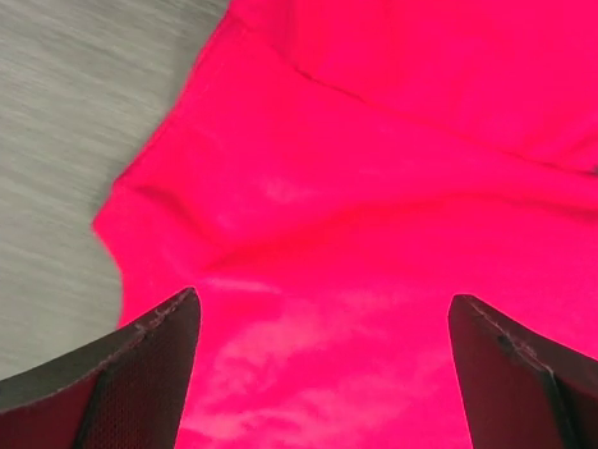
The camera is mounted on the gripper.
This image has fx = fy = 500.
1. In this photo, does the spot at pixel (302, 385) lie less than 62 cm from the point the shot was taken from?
Yes
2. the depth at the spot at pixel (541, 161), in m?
0.252 m
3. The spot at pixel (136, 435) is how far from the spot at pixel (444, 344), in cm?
24.7 cm
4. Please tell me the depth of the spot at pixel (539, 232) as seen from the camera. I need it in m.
0.272 m
